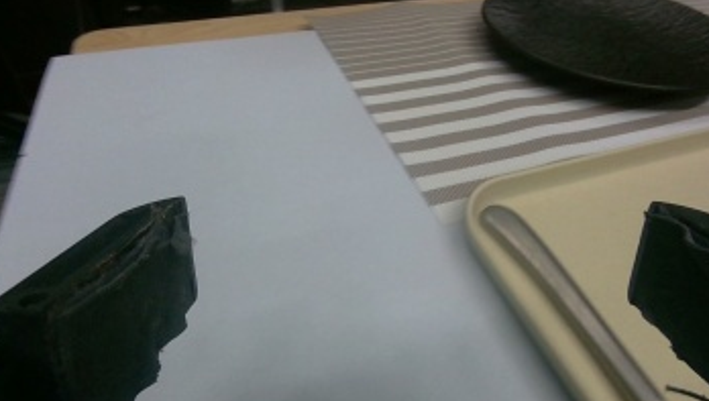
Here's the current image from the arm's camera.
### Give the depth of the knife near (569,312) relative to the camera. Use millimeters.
181 mm.

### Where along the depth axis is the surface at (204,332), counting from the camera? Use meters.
0.180 m, roughly.

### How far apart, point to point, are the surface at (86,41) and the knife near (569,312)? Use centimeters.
I'd say 45.1 cm.

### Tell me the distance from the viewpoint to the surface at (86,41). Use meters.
Maybe 0.413 m.

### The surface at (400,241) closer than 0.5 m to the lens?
yes

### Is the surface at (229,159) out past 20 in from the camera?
no

